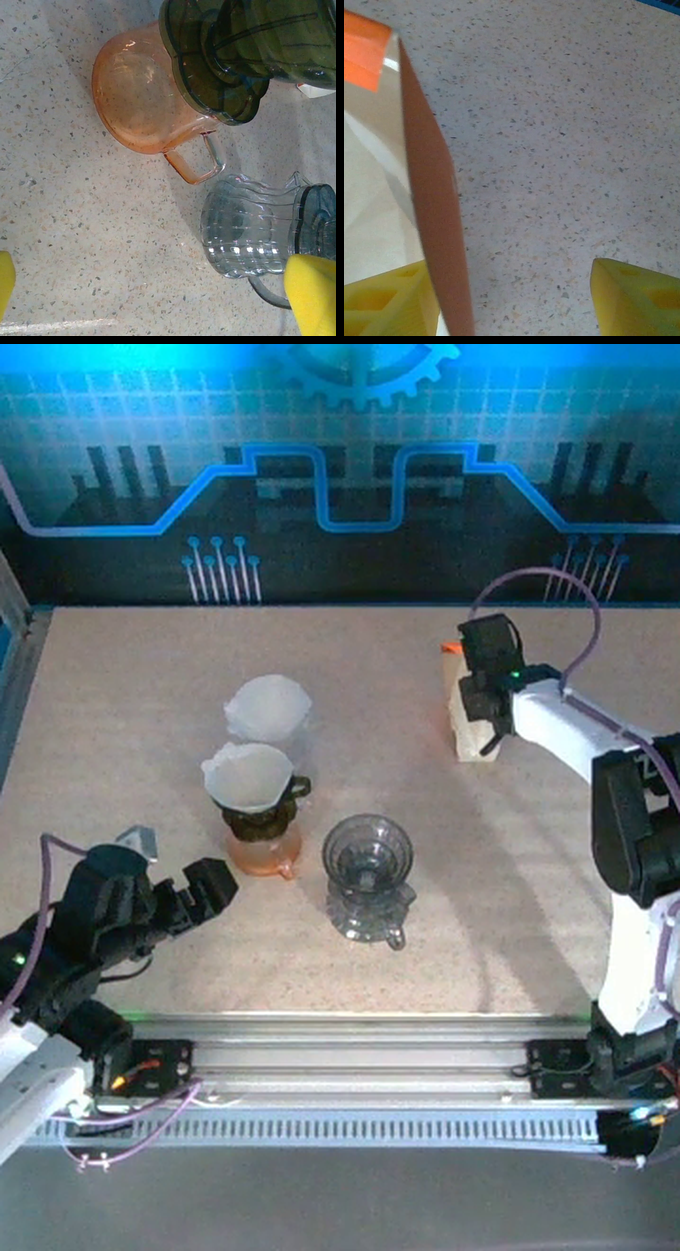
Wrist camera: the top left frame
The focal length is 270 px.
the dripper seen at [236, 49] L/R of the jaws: right
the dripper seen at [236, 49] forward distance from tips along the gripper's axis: 9 centimetres
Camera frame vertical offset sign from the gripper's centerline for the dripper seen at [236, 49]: up
